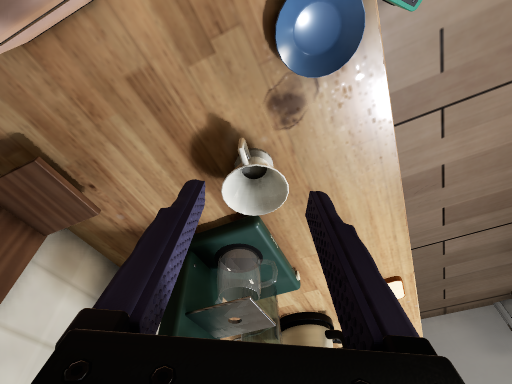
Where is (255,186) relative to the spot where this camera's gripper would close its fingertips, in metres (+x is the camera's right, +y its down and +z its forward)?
(-0.001, -0.013, 0.297)

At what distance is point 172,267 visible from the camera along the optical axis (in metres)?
0.10

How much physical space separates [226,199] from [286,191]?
9.1cm

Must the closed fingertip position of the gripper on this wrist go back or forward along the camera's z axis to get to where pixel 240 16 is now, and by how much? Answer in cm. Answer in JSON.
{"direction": "forward", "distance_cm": 16.1}

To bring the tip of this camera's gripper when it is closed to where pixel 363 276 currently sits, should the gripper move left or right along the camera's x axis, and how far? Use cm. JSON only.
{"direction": "right", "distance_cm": 3.7}

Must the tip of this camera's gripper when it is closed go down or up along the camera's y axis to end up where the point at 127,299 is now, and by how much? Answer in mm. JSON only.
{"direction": "down", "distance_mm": 26}

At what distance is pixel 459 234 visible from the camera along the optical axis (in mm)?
2034

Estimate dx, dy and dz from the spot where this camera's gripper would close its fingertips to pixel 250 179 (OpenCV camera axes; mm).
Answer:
(-9, -25, 302)

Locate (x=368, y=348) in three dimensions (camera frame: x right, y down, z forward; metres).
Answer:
(0.031, 0.043, 0.077)

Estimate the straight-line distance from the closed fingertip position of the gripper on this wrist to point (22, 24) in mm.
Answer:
227

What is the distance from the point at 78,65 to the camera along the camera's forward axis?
35.9 cm

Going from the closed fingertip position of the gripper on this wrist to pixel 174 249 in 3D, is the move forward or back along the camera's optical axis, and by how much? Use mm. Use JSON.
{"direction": "back", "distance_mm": 65}

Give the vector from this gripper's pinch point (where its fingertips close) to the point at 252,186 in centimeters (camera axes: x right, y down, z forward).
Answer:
(-0.6, -1.3, 29.7)

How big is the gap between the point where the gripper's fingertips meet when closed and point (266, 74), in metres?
0.26

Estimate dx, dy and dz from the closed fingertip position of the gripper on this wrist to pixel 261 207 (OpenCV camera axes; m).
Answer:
(0.008, 0.021, 0.281)

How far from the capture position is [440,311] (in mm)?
2818

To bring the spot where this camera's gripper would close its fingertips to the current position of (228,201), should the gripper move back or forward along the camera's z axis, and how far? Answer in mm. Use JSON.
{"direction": "forward", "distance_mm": 261}

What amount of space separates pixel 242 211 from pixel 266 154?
98mm

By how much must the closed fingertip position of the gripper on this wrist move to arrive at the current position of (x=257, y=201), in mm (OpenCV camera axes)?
(2, 12, 286)

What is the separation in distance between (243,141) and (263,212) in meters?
0.12
